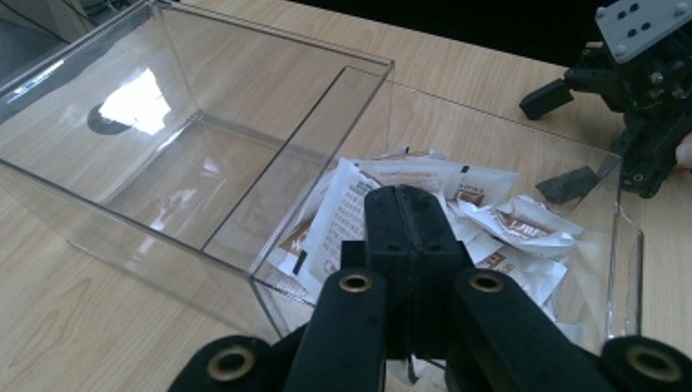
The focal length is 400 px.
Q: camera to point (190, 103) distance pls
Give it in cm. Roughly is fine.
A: Roughly 36 centimetres.
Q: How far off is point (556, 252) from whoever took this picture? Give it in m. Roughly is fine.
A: Roughly 0.20 metres.
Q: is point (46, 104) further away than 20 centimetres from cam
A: Yep.
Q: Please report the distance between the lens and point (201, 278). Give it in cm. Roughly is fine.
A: Roughly 20 centimetres.
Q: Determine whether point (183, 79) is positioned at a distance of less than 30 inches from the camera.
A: Yep.
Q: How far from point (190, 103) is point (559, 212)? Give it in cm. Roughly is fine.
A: Roughly 31 centimetres.
